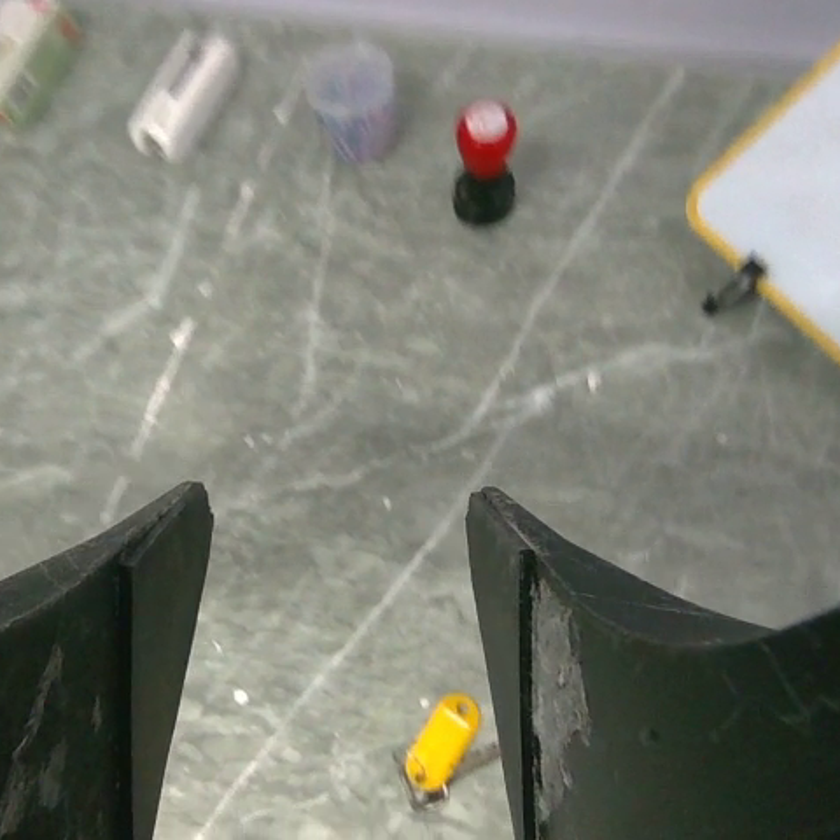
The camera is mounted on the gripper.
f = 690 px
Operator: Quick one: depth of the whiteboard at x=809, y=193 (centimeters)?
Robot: Roughly 37.4 cm.
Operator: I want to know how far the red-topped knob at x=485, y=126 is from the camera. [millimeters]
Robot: Roughly 393 mm.
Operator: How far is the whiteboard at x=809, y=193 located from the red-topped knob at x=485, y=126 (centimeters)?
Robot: Roughly 18.1 cm.
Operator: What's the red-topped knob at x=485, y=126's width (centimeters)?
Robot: Roughly 3.3 cm.
